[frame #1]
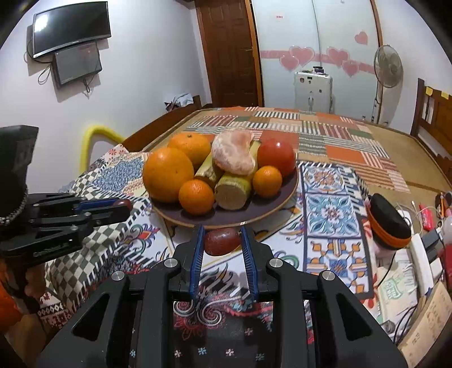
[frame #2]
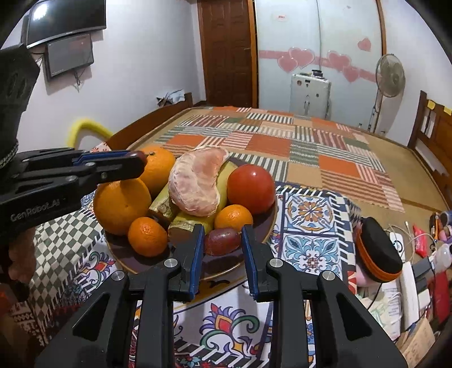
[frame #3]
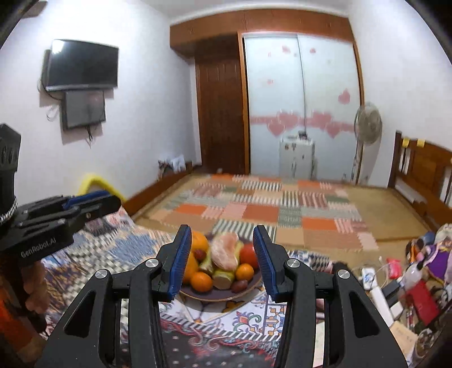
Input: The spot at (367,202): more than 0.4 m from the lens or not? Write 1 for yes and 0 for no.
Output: 1
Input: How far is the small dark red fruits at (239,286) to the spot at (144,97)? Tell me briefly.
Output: Somewhere around 2.047 m.
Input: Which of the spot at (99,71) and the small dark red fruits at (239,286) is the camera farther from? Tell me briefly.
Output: Farther: the spot at (99,71)
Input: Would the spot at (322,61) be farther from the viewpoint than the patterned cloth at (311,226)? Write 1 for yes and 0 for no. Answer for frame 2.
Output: 1
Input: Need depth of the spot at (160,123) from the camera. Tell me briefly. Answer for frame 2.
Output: Close to 1.020 m.
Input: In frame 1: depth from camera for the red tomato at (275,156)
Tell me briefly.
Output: Estimated at 0.190 m.
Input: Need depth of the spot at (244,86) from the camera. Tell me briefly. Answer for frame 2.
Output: Close to 2.273 m.
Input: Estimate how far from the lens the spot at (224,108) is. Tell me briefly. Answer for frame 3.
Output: Maybe 2.631 m.
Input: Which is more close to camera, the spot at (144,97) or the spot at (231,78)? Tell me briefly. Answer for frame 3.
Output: Should be the spot at (144,97).
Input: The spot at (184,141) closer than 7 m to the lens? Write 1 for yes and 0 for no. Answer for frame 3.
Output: 1
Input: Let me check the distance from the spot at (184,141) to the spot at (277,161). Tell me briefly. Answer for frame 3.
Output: roughly 1.468 m
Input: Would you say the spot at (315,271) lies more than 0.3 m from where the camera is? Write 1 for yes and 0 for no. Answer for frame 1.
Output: 0
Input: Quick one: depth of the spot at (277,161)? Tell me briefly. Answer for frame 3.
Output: 2.103 m from the camera.
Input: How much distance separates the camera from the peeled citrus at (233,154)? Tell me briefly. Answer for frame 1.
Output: Its depth is about 0.179 m.
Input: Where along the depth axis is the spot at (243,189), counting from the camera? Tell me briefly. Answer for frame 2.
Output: 0.156 m.
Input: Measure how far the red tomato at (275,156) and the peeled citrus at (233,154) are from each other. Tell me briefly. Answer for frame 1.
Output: roughly 0.051 m
